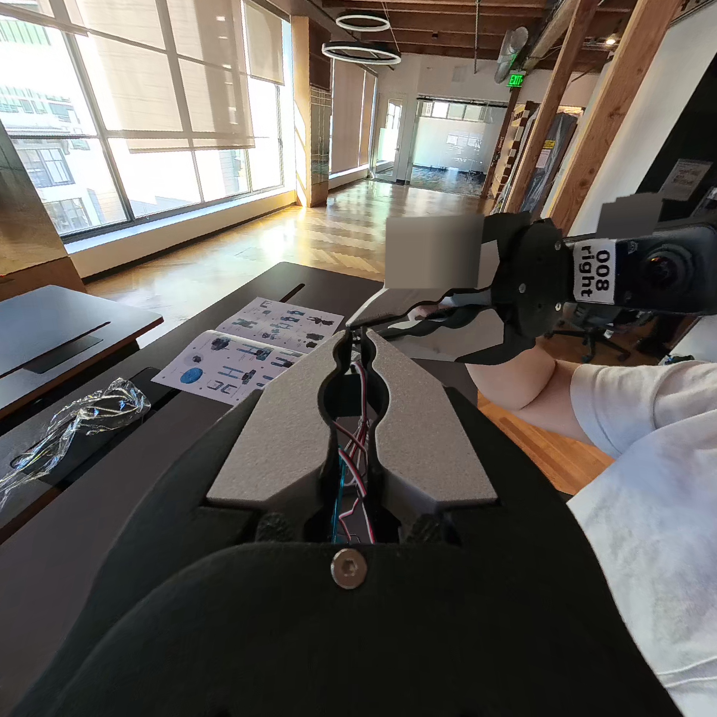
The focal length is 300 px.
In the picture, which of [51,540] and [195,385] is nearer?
[51,540]

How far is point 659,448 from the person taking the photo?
0.287 metres

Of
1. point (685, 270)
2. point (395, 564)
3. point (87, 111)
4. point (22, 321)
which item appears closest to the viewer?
point (395, 564)

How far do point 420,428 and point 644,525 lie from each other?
0.343 meters

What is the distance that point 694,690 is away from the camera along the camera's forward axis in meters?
0.217

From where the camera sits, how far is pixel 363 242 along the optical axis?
4.881 metres

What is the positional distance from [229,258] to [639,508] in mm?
4297

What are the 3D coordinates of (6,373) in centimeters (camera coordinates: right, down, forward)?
(-131.4, 5.5, 112.3)

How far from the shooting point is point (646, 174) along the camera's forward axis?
3.790 meters

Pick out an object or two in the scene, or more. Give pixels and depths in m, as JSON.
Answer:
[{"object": "black table", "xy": [117, 484], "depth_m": 0.444}, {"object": "open instruction sheet", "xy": [248, 349], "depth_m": 0.709}]

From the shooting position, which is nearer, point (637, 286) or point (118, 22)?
point (637, 286)

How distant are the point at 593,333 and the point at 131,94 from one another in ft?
17.437

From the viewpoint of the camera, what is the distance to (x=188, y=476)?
69mm

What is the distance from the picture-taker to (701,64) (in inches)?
129.55

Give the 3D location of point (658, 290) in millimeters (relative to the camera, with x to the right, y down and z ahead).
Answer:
(153, -34, 153)

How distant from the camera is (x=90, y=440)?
495 millimetres

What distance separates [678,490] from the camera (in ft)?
0.855

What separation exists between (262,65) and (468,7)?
11.295 ft
